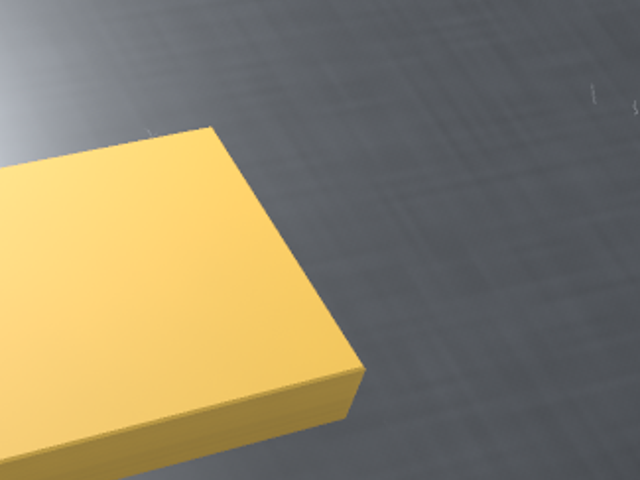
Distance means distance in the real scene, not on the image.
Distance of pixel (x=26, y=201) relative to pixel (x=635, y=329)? 19.7 centimeters.
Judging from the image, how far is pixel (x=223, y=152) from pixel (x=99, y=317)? 8.2 centimeters.
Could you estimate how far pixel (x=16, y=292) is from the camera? 71.6 centimeters.
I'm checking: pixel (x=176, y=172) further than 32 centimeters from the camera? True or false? True.
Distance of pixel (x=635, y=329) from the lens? 80.3 centimeters.
